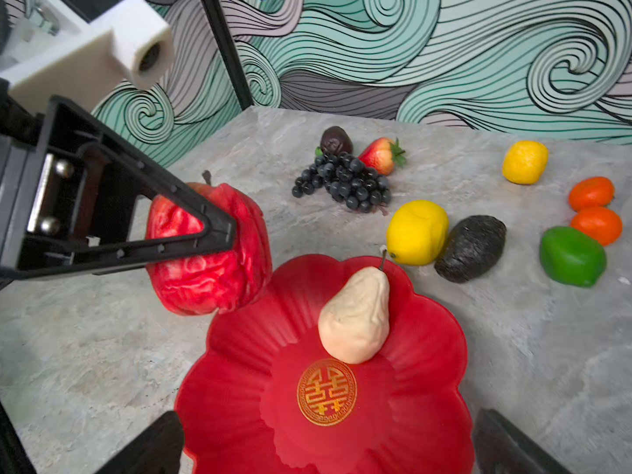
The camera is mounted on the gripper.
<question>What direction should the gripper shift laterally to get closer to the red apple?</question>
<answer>left</answer>
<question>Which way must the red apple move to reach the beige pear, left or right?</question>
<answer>right</answer>
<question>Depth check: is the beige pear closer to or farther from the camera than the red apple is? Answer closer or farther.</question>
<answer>farther</answer>
